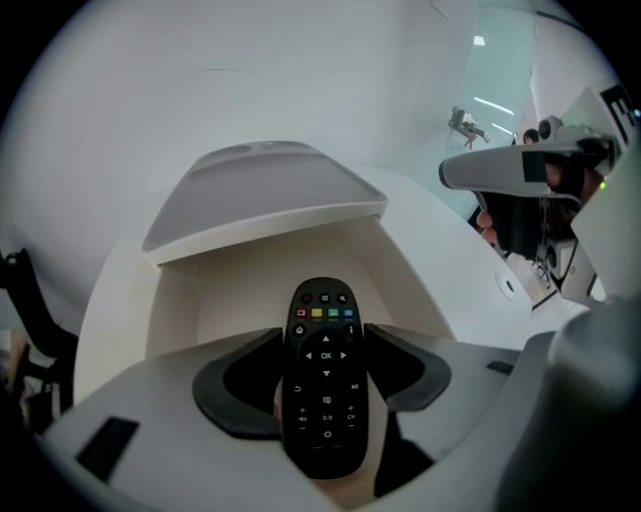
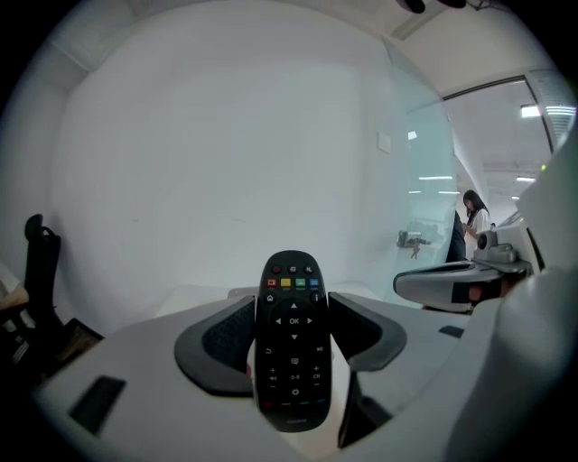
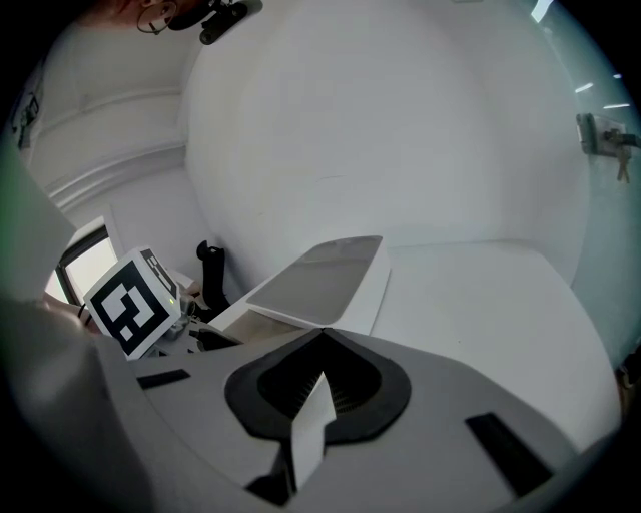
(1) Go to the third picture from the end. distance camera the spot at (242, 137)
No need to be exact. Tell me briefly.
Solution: About 11 inches from the camera.
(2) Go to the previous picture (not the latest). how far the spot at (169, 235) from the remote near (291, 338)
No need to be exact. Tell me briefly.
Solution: ~21 inches
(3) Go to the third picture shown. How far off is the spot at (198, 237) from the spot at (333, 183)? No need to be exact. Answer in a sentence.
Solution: I'd say 70 inches.
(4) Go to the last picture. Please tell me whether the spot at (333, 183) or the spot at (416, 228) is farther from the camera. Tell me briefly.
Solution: Farther: the spot at (333, 183)
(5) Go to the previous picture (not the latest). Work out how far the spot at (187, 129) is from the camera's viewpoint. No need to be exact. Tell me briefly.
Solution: Roughly 13 inches from the viewpoint.
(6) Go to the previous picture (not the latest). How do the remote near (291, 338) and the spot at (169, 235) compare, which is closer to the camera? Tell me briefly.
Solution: Closer: the remote near (291, 338)
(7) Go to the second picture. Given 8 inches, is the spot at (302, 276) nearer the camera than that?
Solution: Yep
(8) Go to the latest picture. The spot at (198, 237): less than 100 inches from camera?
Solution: Yep
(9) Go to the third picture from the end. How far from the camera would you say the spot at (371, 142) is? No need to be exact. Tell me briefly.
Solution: Estimated at 16 inches.
